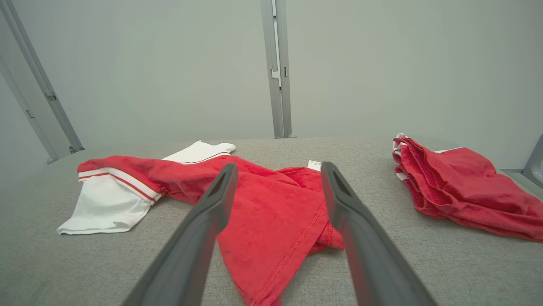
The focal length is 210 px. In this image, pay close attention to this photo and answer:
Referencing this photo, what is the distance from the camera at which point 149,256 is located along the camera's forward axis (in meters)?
0.25

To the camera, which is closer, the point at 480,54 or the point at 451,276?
the point at 451,276

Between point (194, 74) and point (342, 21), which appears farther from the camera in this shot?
point (194, 74)

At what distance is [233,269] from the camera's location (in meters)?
0.20

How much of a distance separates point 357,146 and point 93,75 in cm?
106.0

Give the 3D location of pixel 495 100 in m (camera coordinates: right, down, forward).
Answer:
(0.784, -0.184, 0.684)

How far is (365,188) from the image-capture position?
0.32 m

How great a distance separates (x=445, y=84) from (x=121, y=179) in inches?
37.43

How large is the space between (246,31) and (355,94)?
44.4 centimetres

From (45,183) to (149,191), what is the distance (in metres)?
0.33

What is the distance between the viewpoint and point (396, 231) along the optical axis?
0.806 ft

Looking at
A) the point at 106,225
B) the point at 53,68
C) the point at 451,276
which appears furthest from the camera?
the point at 53,68

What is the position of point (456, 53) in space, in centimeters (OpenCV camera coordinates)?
(60.4, -32.0, 64.5)

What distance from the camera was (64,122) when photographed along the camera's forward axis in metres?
0.94

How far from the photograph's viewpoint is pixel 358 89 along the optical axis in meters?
0.75

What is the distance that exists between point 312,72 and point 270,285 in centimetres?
70.7

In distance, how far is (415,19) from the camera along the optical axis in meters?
0.62

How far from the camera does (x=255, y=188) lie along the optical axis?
0.28 m

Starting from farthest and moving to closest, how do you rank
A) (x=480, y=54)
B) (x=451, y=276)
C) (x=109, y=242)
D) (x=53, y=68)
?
(x=53, y=68) → (x=480, y=54) → (x=109, y=242) → (x=451, y=276)

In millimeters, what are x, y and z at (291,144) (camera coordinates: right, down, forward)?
(48, -18, 482)

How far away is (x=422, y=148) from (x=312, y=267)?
0.22 meters

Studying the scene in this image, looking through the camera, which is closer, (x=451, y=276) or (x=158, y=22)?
(x=451, y=276)

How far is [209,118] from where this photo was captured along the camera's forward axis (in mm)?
869
